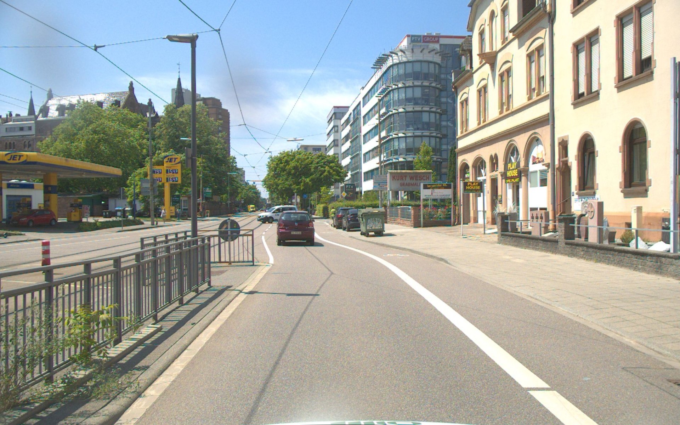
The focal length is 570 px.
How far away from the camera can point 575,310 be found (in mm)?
8632

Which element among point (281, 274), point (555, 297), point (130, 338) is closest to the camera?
point (130, 338)

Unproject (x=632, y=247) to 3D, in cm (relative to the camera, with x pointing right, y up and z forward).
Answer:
(630, -80, 1255)

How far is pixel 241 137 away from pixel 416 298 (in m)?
49.7

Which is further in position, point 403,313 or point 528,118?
point 528,118

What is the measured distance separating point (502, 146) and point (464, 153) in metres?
7.51

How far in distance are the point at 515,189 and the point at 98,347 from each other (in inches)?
1036

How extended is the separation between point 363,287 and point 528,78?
61.8 ft

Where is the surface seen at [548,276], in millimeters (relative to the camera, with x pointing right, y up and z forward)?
(4381, -1385, 12375)

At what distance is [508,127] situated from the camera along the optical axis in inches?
1140

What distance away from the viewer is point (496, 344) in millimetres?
6473

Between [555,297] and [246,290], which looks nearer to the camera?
[555,297]

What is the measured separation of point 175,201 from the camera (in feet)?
262

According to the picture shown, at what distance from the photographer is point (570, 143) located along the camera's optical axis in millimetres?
22309

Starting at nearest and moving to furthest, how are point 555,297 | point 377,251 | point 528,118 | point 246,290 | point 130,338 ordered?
point 130,338 < point 555,297 < point 246,290 < point 377,251 < point 528,118

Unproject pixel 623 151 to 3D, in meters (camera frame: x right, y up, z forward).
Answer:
(9.00, 1.78, 18.49)

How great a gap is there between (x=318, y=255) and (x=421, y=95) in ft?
193

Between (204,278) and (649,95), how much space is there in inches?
552

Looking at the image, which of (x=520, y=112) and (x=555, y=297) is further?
(x=520, y=112)

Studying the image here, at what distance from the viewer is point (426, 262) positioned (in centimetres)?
1625

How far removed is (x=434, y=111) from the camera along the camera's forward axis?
75.4 meters

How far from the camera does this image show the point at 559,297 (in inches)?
381

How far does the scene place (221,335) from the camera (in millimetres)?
6789
